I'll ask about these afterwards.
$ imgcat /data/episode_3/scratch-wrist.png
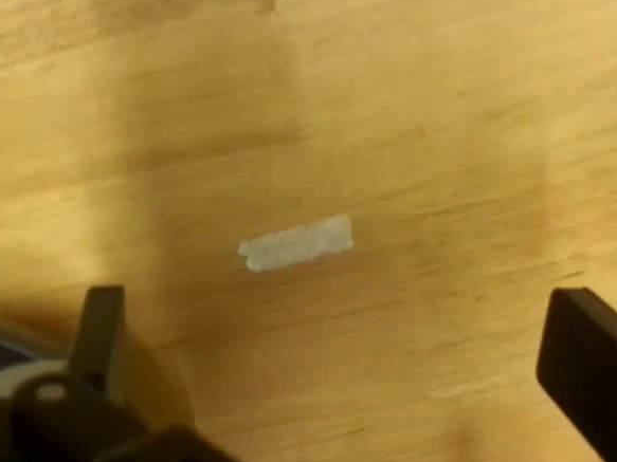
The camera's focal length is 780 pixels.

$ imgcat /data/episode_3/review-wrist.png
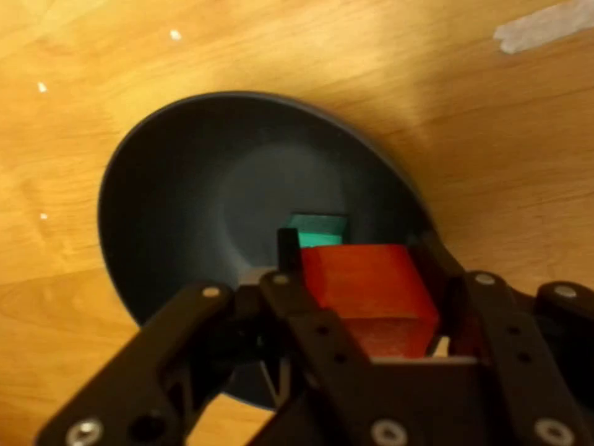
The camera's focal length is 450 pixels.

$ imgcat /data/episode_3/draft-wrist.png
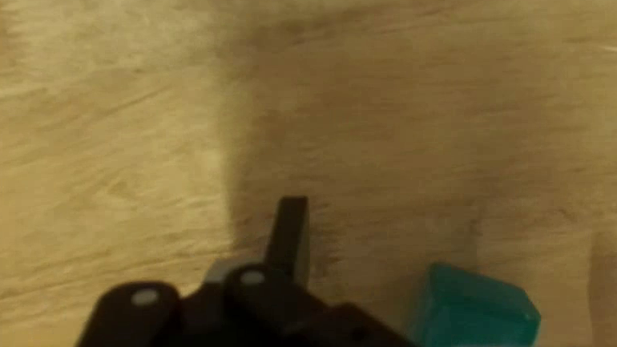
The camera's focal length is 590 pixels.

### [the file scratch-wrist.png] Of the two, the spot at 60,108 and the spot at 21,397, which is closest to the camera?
The spot at 21,397.

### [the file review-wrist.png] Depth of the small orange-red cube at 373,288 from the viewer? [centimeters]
Approx. 14.4 cm.

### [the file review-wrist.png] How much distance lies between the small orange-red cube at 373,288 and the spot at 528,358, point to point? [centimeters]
Approx. 5.7 cm.

